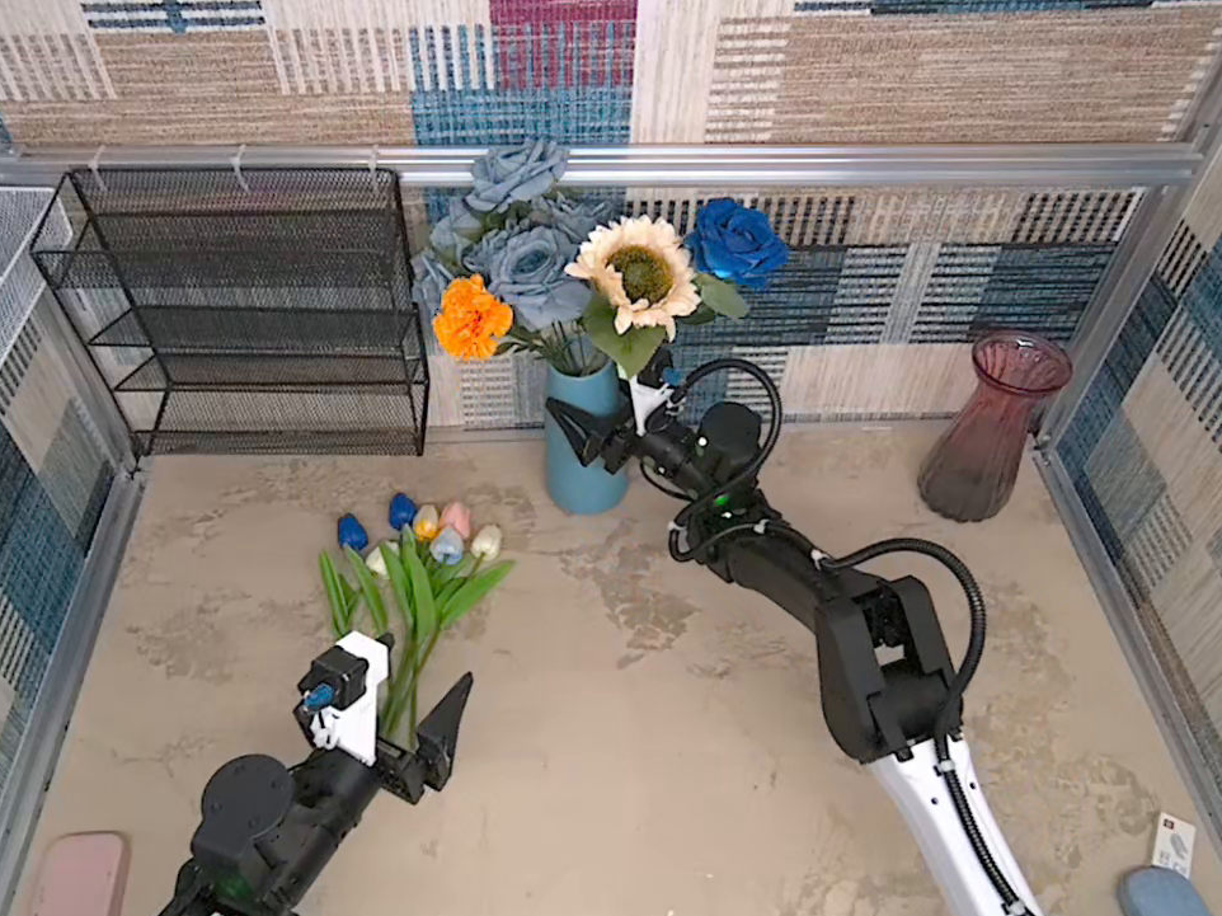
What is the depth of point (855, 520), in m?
1.18
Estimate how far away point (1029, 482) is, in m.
1.21
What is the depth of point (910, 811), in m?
0.74
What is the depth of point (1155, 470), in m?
1.08
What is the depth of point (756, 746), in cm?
96.1
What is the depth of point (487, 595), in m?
1.07
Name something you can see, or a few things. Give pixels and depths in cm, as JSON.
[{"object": "dark red glass vase", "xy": [973, 471], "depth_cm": 106.1}, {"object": "black wire mesh shelf", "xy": [249, 309], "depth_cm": 113.0}]
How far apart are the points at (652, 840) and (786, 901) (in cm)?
13.0
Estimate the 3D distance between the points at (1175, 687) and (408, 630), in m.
0.84
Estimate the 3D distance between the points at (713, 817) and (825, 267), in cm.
63.0
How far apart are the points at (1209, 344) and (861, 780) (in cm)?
57.2
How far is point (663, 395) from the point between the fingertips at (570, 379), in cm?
13.5
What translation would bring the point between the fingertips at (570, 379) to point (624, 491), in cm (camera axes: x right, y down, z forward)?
6.7, 11.6, 12.6
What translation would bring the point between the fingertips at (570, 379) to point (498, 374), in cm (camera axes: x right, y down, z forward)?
-8.8, -3.3, 17.2
